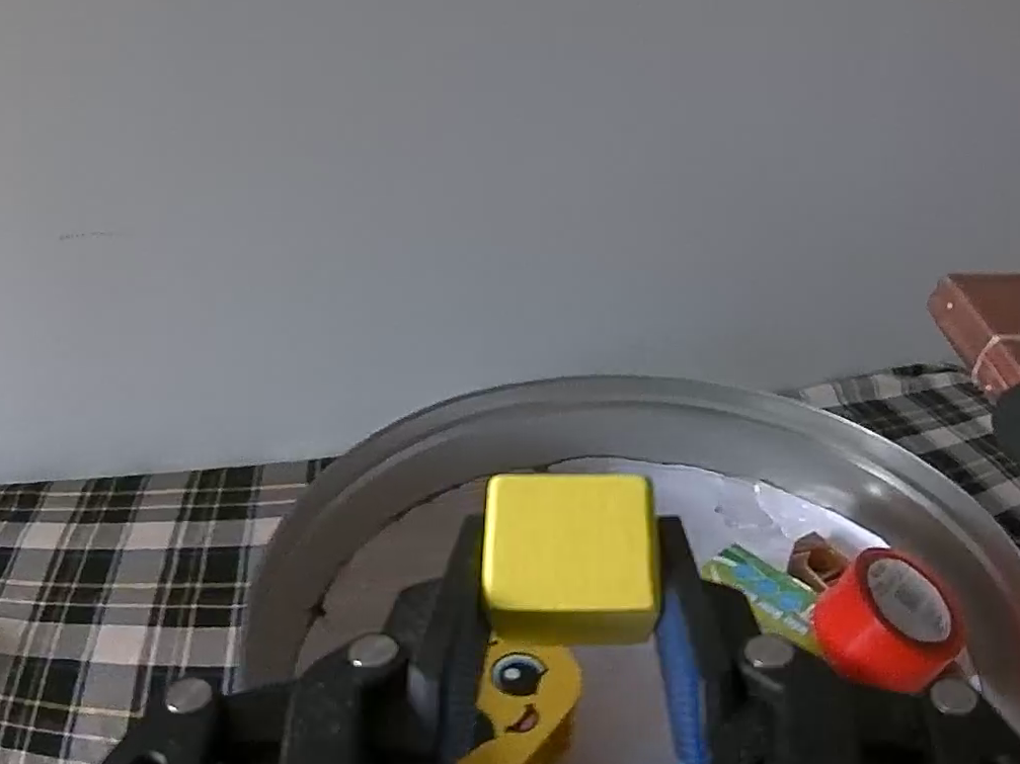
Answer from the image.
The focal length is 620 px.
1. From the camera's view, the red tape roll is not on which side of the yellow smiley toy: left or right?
left
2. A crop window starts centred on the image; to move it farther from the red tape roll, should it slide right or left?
left
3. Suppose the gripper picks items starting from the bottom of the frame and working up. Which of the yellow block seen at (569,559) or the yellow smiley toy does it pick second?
the yellow block
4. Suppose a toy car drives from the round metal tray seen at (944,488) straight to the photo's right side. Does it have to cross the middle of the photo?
no
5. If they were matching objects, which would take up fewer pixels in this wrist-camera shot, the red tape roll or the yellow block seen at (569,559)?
the red tape roll
